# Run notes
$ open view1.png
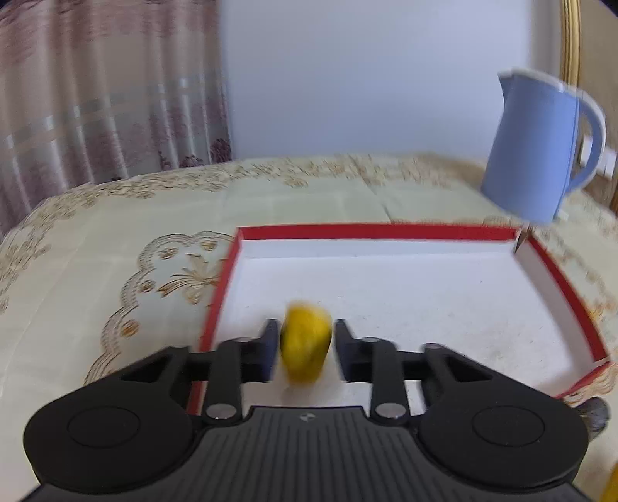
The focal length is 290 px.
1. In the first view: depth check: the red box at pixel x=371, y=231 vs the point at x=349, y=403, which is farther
red box at pixel x=371, y=231
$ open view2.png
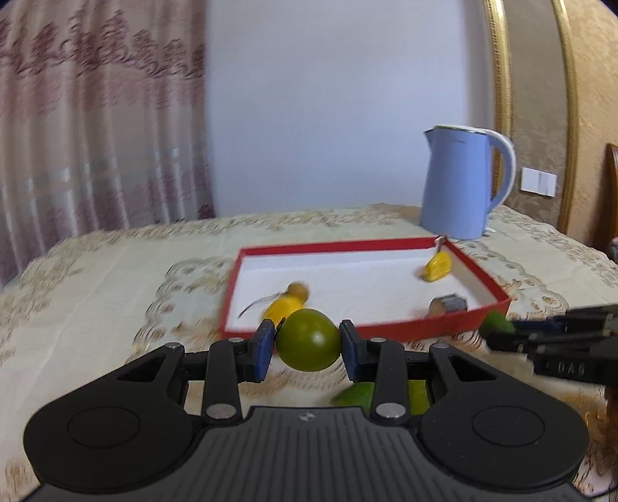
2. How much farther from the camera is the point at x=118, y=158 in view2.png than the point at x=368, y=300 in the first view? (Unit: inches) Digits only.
22
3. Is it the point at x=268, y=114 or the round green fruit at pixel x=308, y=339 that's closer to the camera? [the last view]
round green fruit at pixel x=308, y=339
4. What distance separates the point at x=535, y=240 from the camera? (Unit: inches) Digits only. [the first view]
10
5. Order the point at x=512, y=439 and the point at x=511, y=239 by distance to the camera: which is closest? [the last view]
point at x=512, y=439
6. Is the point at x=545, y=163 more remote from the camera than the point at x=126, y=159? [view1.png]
No.
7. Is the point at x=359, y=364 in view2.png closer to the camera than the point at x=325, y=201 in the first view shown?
Yes.
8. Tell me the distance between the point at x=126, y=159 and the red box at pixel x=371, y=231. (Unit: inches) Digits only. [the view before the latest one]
32
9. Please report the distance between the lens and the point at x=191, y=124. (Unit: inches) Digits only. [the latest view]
46
